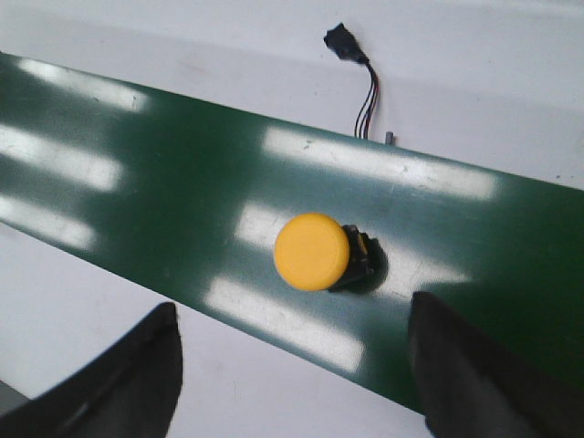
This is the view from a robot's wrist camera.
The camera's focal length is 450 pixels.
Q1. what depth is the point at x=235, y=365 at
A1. 14.5 inches.

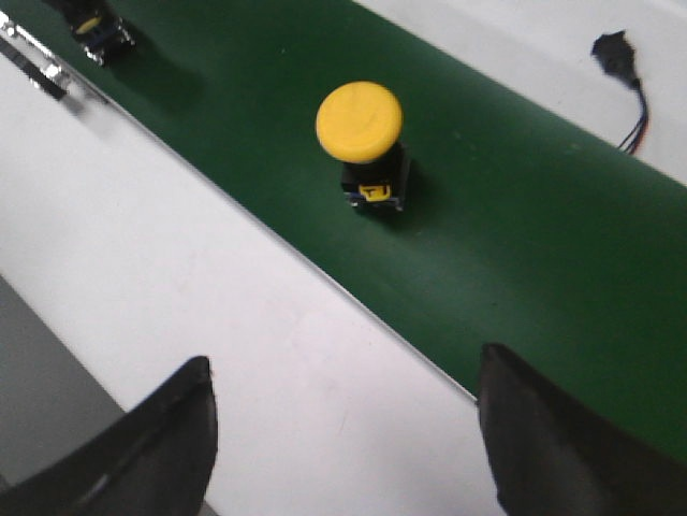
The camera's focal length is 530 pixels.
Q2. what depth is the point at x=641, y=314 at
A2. 9.9 inches.

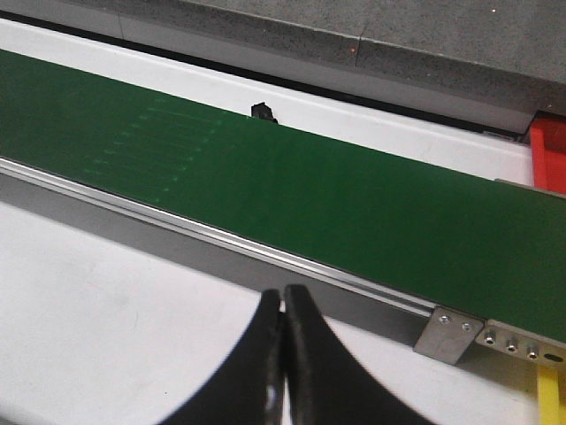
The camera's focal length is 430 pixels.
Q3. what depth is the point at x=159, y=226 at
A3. 14.5 inches.

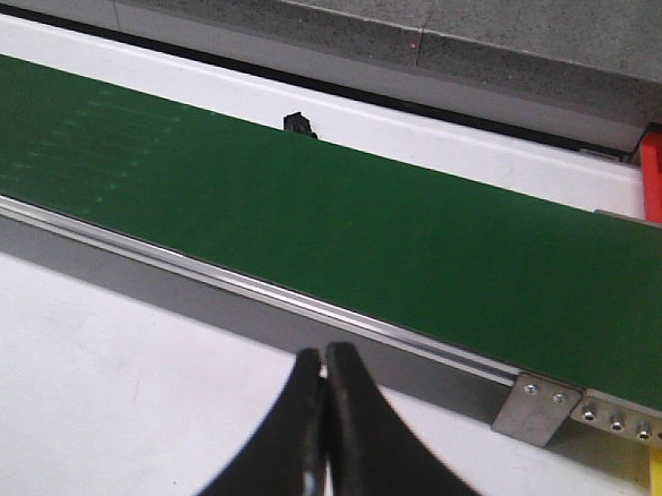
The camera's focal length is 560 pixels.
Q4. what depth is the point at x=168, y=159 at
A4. 16.4 inches.

